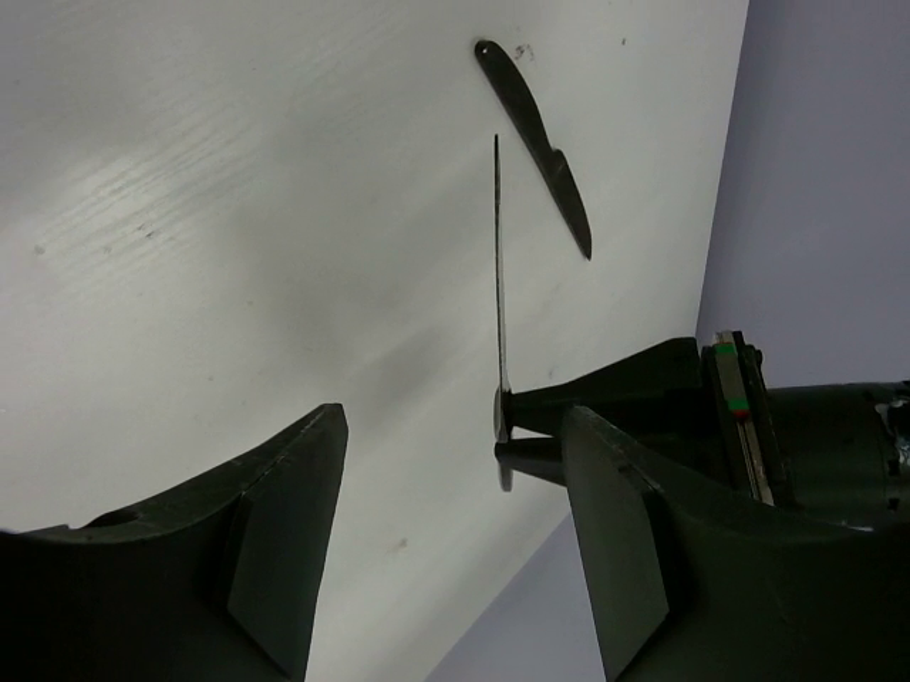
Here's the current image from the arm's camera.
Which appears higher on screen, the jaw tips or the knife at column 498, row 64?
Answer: the knife at column 498, row 64
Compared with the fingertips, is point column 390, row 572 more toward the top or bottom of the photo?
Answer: bottom
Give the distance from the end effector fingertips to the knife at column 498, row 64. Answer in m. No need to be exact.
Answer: 0.22 m
